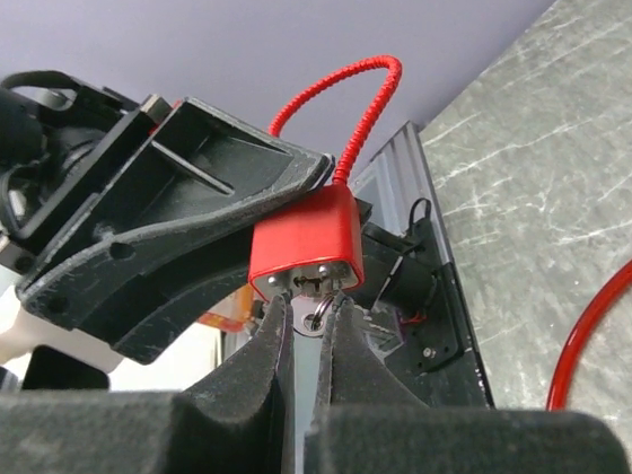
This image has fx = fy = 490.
For the log: distance between the point at column 475, row 211 and the point at column 519, row 146 in inches? Digits only. -> 3.5
For the log: distance between the point at column 419, row 189 and the point at column 84, row 382 in inches? Digits only. -> 21.0
For the log: distance between the point at column 485, row 368 and the point at column 515, row 77 in inches? Digits only. -> 14.3
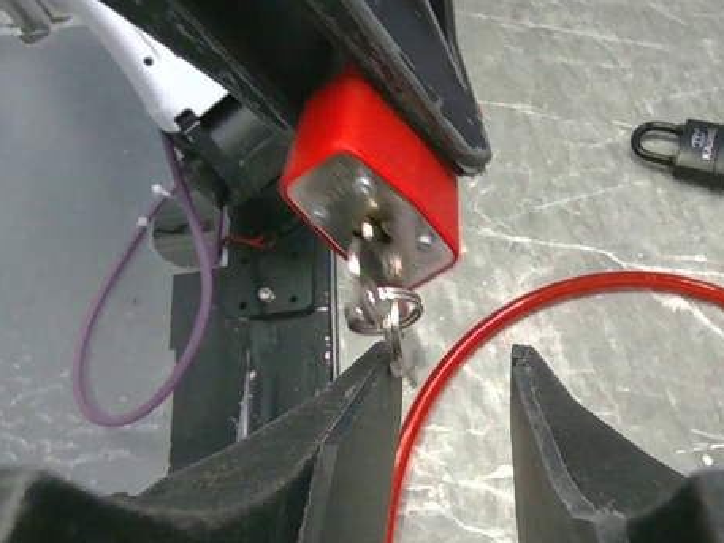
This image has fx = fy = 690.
For the log: distance between the point at column 545, row 330 and the point at column 81, row 45 in inches? Digits only. -> 21.6
For the log: distance between the point at column 240, row 57 and the point at column 163, row 303 in inches? Digits only. -> 18.5
For the log: distance between the point at column 491, row 198 and the point at column 515, row 160 in inches? Digits only. -> 1.7
